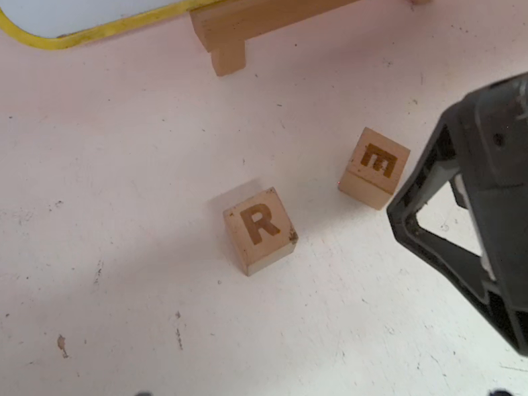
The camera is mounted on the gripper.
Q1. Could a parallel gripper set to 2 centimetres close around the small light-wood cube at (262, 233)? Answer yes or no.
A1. no

